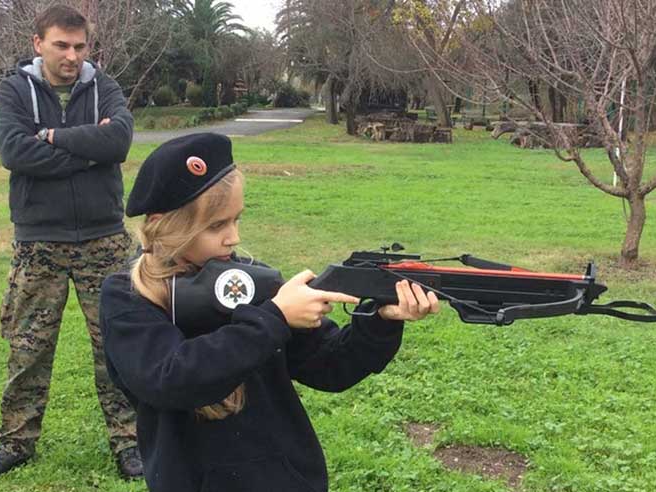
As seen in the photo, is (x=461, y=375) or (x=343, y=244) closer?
(x=461, y=375)

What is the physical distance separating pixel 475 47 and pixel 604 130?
6.48ft

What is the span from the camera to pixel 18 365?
3940mm

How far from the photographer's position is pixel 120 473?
13.3ft

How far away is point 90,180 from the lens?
3.94 metres

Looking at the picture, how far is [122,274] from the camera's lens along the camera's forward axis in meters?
2.05

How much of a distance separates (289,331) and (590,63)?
913cm

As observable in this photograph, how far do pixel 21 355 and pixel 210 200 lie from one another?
8.04ft

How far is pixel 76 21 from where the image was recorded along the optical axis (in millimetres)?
3828

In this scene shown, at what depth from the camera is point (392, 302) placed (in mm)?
2001

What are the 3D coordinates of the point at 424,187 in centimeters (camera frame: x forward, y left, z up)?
(1636, -200, 121)

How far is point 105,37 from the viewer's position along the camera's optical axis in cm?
1457

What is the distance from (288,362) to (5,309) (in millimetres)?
2245

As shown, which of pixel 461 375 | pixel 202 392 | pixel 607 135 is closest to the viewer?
pixel 202 392

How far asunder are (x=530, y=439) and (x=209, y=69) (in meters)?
50.5

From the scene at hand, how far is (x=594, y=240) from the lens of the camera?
10690 millimetres

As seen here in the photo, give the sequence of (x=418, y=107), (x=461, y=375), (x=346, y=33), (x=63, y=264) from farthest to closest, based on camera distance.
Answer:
(x=418, y=107), (x=346, y=33), (x=461, y=375), (x=63, y=264)

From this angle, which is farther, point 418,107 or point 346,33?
point 418,107

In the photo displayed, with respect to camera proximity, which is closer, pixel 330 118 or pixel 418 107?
pixel 330 118

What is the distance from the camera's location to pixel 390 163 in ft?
72.4

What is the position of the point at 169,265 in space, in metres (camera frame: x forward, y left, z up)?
(1.97, 0.40, -0.05)

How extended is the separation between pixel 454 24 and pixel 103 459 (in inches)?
374

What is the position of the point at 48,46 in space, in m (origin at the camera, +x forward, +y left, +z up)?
(3.81, 1.36, 0.97)
